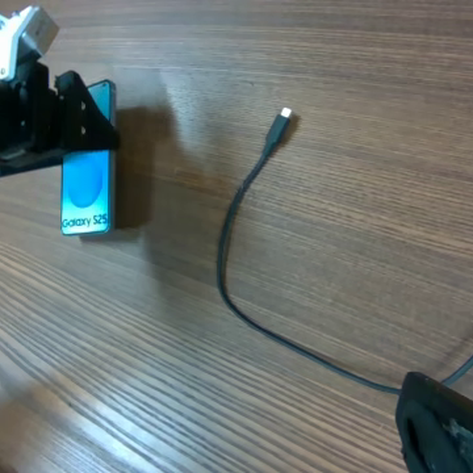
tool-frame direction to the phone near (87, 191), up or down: down
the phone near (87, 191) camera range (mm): 395
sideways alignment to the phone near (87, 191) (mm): left by 100
